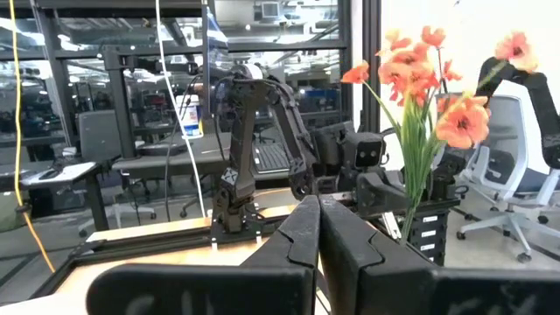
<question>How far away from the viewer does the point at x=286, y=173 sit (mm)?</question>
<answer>1069 mm</answer>
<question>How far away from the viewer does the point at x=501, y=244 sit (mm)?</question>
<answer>2222 mm</answer>
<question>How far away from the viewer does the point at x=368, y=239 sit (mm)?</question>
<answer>69 mm</answer>
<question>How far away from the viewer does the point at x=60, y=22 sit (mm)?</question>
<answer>3250 mm</answer>
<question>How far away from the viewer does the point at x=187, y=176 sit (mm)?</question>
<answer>1102 mm</answer>
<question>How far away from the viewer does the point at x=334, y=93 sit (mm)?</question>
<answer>4134 mm</answer>
